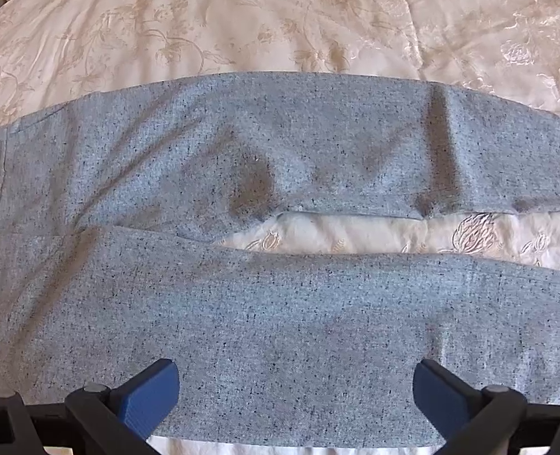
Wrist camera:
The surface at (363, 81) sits 48.0 centimetres from the camera.
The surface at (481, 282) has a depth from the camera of 36.5 centimetres.
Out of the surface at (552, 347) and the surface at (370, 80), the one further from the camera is the surface at (370, 80).
